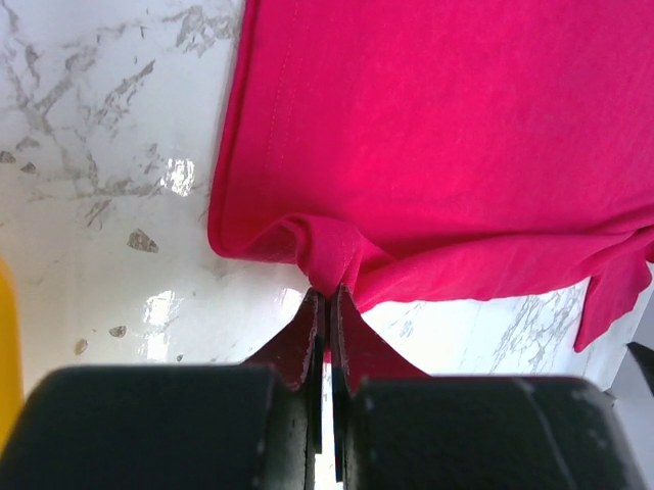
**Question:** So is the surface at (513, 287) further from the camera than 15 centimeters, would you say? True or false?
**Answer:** True

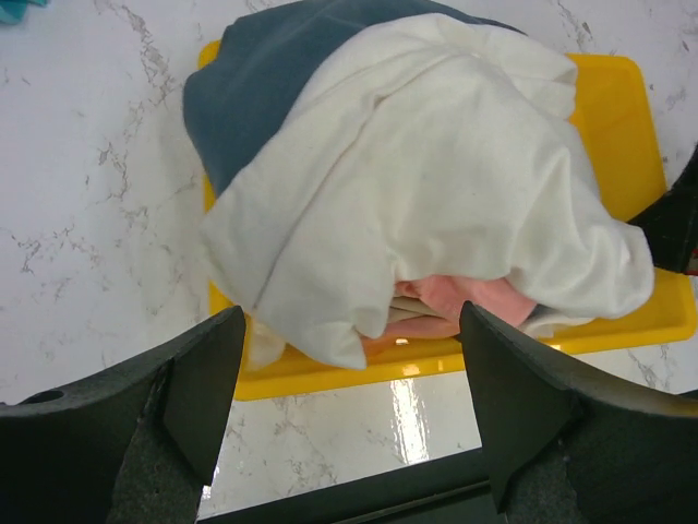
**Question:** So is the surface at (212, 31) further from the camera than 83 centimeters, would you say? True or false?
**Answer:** False

